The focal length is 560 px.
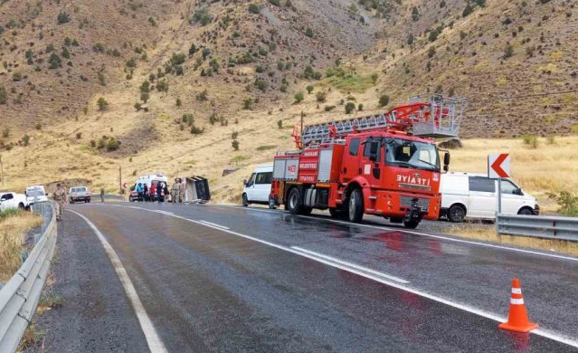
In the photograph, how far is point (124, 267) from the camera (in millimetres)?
10133

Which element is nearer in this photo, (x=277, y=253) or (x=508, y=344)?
(x=508, y=344)

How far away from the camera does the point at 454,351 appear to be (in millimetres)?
5019

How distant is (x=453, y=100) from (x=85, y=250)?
1841cm

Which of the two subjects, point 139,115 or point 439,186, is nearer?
point 439,186

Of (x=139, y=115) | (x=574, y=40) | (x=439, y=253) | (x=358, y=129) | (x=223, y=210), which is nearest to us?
(x=439, y=253)

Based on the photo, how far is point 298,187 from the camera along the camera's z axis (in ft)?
71.8

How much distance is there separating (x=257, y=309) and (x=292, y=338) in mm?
1287

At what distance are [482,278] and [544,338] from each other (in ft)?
10.2

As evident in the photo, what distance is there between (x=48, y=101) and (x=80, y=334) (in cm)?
7513

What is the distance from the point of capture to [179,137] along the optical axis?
68.7 meters

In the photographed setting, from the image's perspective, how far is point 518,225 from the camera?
1418cm

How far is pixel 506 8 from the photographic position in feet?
208

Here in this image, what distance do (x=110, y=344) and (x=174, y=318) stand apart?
0.99 metres

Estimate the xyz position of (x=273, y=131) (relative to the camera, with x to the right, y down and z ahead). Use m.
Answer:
(-1.76, -5.10, 63.36)

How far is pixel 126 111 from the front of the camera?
7381 cm

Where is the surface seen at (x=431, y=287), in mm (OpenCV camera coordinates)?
(1978, 1544, 7763)

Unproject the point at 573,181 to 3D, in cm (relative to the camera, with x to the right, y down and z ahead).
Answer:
(1575, 28, 3101)

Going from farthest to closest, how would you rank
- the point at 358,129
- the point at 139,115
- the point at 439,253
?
the point at 139,115 > the point at 358,129 > the point at 439,253

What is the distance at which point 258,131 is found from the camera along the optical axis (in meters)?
64.0

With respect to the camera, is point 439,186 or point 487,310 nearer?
point 487,310

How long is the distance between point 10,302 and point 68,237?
37.1ft

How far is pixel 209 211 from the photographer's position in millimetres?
25330
